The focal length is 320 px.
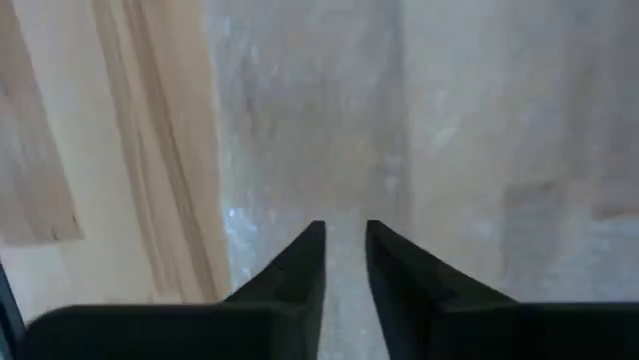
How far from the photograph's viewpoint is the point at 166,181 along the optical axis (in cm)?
15.2

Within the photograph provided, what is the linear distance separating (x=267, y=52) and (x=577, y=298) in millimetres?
191

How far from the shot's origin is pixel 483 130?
145 millimetres

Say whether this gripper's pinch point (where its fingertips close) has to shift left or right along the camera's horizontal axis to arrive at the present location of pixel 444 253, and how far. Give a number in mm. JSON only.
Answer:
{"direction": "right", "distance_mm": 51}

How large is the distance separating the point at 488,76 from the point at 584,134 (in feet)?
0.17

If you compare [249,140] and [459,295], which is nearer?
[459,295]

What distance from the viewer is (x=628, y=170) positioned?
0.486ft

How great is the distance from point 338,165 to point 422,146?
39 mm

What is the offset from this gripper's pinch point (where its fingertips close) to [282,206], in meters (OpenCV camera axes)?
(-0.028, -0.007, 0.045)

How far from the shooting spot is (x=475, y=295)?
6.0 cm

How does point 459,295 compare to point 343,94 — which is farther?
point 343,94

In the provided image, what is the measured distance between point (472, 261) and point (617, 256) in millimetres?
69

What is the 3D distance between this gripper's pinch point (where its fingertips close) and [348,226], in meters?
0.05

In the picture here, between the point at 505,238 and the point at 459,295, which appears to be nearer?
the point at 459,295

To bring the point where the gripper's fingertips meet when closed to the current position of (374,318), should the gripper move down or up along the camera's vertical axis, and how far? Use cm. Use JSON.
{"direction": "down", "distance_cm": 5.2}

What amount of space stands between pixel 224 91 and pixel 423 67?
88 mm

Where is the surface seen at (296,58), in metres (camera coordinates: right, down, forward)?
(-0.010, -0.053, 0.139)

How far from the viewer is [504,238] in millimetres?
155

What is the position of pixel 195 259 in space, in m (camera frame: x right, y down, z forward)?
(-0.061, 0.039, 0.160)

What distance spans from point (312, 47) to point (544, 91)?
0.10 meters

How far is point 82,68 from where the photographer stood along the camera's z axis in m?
0.14

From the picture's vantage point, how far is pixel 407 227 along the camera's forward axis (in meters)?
0.15

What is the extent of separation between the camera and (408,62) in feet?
0.46

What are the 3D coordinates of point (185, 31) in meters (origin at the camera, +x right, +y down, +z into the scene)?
(-0.057, -0.064, 0.137)

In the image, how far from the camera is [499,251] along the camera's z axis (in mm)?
157
